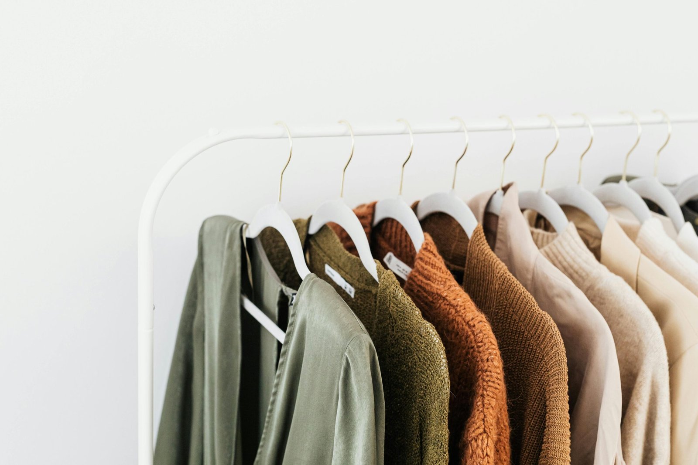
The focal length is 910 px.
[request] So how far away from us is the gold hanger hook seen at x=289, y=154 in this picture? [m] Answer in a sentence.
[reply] I'd estimate 1.13 metres.
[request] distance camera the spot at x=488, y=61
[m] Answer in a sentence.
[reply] The camera is 1.50 metres from the spot at x=488, y=61.
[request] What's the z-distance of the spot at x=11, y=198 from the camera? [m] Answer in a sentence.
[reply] I'd say 1.24 metres.
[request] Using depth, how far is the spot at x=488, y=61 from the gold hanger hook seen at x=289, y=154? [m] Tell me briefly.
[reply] roughly 0.52 metres
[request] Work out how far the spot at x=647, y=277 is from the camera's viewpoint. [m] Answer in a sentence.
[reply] That's 1.18 metres.
